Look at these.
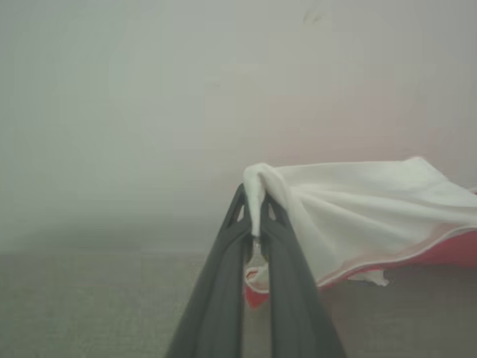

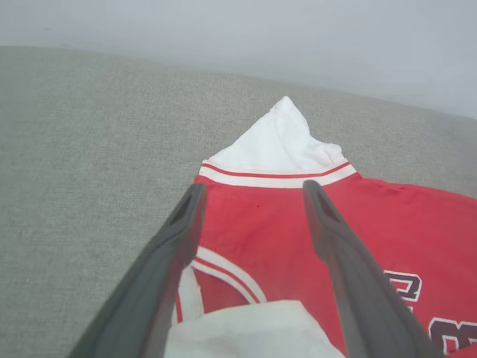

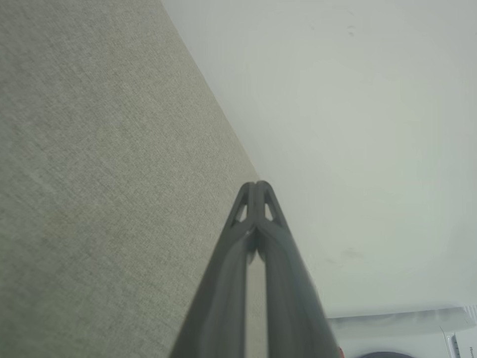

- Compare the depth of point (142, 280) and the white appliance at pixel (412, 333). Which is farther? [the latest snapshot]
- The white appliance at pixel (412, 333)
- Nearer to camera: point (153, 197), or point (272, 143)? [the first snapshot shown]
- Point (272, 143)
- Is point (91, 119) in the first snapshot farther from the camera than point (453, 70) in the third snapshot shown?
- Nope
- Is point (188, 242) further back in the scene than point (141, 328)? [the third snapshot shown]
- Yep
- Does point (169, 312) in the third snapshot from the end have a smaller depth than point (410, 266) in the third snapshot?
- Yep
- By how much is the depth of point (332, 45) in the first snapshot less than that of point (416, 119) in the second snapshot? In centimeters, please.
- 8.3 cm
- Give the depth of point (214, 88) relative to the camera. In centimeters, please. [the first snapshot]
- ~33.3 cm
